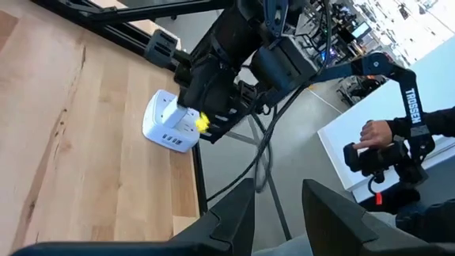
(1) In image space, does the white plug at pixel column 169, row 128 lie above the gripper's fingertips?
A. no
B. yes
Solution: B. yes
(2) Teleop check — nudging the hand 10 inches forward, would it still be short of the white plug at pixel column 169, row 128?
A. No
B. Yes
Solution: B. Yes
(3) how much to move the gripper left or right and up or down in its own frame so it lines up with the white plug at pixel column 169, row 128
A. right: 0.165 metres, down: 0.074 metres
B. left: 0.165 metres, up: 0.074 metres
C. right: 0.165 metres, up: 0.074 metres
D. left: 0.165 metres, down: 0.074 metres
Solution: D. left: 0.165 metres, down: 0.074 metres
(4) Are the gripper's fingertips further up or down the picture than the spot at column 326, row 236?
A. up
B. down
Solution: A. up
